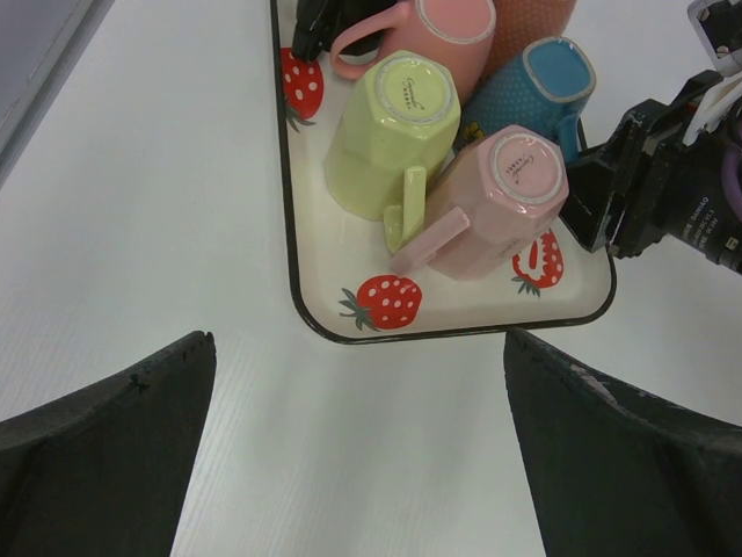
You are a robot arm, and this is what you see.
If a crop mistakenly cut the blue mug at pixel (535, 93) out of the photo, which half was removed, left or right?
Right

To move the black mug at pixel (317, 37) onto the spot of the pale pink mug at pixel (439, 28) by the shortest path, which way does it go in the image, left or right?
Right

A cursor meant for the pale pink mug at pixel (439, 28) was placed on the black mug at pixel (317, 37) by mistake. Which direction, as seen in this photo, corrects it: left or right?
Right

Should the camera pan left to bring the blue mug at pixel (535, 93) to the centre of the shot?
No

